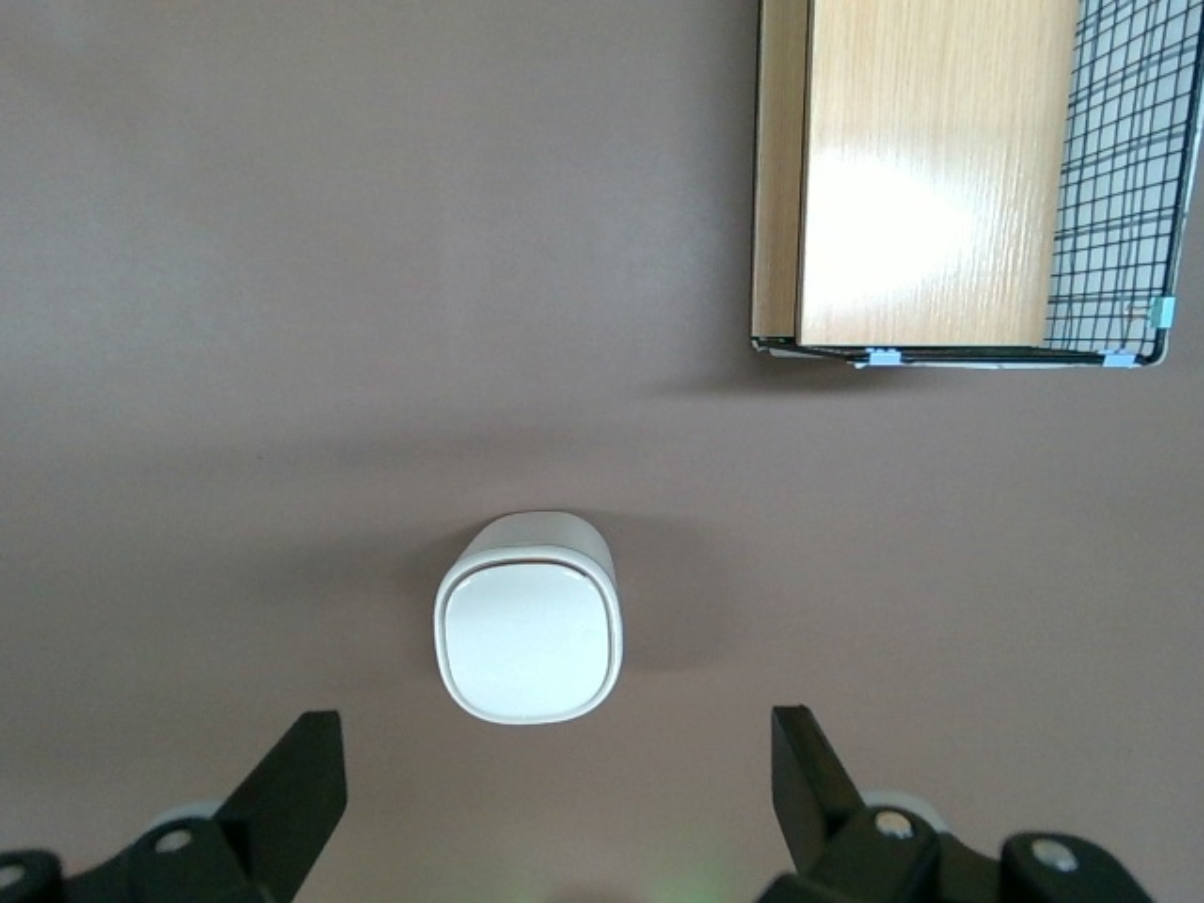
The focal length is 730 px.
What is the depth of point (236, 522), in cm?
63.6
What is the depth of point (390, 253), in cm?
59.6
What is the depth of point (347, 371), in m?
0.613
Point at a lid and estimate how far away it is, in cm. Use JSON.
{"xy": [529, 649], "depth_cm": 51.3}
